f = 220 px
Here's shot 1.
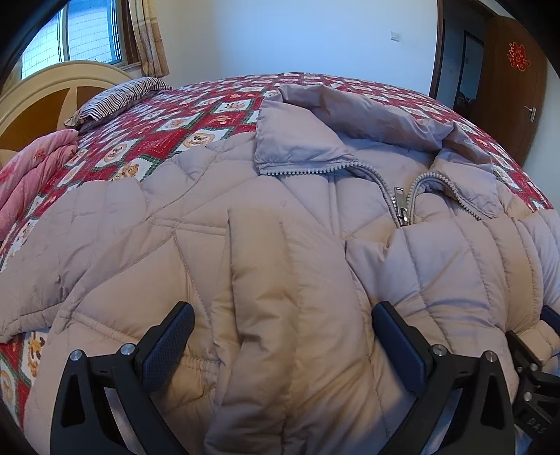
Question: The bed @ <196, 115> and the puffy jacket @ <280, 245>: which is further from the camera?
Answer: The bed.

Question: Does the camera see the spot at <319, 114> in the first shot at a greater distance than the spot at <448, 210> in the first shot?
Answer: Yes.

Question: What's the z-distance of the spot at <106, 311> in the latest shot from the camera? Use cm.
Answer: ~8.8 cm.

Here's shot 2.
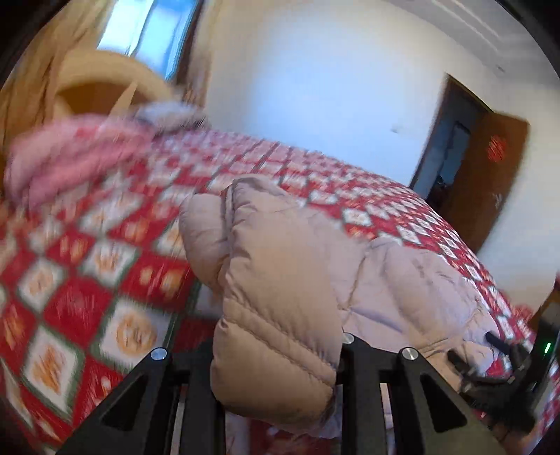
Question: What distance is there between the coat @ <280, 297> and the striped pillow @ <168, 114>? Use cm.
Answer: ~127.5 cm.

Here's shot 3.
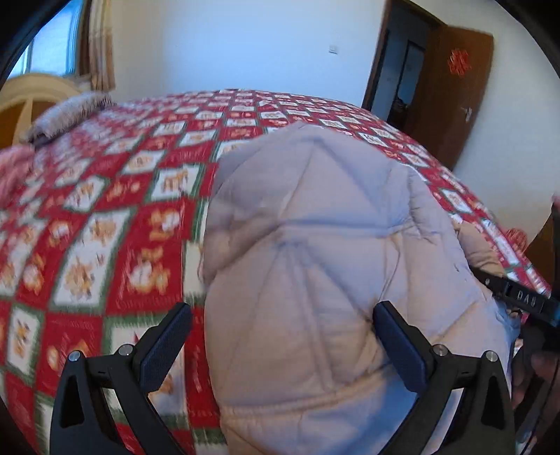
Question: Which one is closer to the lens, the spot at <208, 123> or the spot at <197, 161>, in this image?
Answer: The spot at <197, 161>.

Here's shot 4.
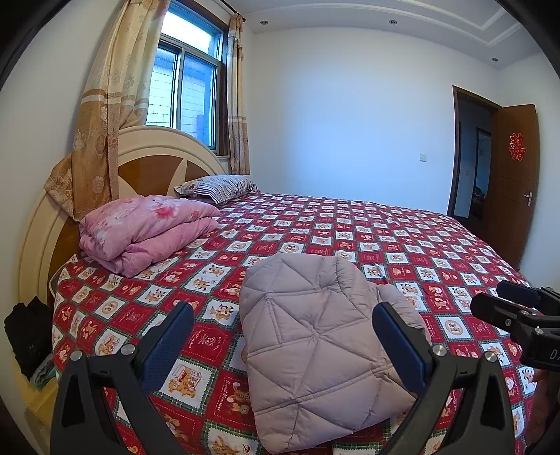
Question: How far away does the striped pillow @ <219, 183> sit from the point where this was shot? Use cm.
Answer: ~132.2 cm.

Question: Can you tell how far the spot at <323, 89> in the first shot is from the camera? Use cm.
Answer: ~18.3 cm.

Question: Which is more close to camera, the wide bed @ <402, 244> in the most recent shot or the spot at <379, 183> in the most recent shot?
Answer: The wide bed @ <402, 244> in the most recent shot.

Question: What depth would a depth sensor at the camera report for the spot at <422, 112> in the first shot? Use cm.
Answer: ~43.8 cm.

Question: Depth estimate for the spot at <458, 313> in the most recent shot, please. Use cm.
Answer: ~39.3 cm.

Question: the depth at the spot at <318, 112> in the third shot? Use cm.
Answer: ~69.9 cm.

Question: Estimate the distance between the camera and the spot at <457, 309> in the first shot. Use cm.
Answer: ~8.5 cm.

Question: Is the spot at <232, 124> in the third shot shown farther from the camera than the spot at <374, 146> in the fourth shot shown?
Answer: No.

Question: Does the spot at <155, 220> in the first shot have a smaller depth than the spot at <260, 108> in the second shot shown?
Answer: Yes.

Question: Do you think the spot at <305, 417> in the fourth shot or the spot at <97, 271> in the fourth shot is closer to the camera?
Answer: The spot at <305, 417> in the fourth shot.

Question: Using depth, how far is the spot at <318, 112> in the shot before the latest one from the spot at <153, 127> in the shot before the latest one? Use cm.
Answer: ~57.5 cm.

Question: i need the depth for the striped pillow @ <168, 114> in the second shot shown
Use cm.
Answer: ~91.8 cm.

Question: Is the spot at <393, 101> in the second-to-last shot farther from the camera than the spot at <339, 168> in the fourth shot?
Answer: Yes.

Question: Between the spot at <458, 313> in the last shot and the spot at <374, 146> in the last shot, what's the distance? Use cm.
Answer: ~216.1 cm.

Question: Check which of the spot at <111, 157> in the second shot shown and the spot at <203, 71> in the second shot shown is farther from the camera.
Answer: The spot at <203, 71> in the second shot shown.

